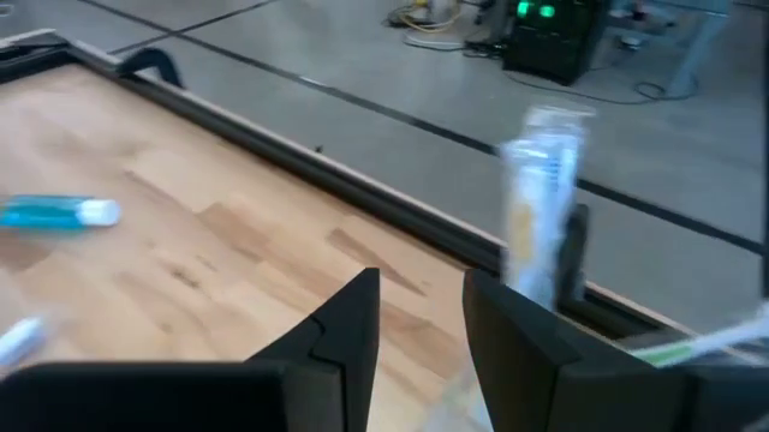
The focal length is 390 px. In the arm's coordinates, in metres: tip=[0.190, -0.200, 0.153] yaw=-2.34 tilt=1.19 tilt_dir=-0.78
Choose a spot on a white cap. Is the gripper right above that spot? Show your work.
White cap: at (97, 210)
Going straight down, the gripper lands: below the image
Error right in the image: about -0.260 m
Error up in the image: about 0.187 m
Image right, in the arm's axes = (cos(yaw), sin(yaw)) = (cos(-2.34), sin(-2.34)) = (-0.696, -0.718)
Image up, in the arm's axes = (-sin(yaw), cos(yaw)) = (0.718, -0.696)
Move = error right * image right + error up * image up = -0.260 * (-0.696, -0.718) + 0.187 * (0.718, -0.696) = (0.315, 0.057) m
Goal = tip + move = (0.190, -0.200) + (0.315, 0.057) = (0.505, -0.143) m
Distance to move = sqrt(0.315^2 + 0.057^2) = 0.320 m
Lined up (within 0.02 m)? 0.320 >= 0.02, so no
